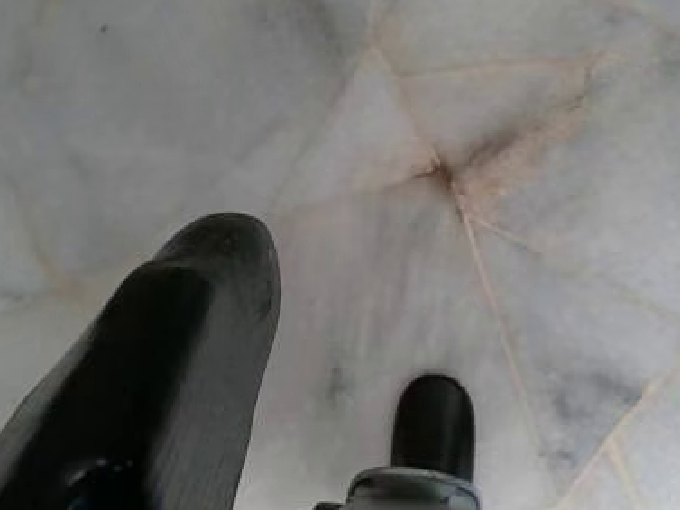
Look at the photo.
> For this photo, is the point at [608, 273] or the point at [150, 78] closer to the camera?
point at [608, 273]
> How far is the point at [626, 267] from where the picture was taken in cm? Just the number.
62.3
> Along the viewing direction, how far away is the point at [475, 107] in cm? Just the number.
66.8
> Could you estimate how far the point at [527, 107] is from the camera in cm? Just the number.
65.9
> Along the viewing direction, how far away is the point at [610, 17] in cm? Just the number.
65.8
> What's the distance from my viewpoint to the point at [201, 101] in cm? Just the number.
71.0
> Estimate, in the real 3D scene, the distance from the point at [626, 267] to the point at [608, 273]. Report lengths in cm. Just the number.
1.6
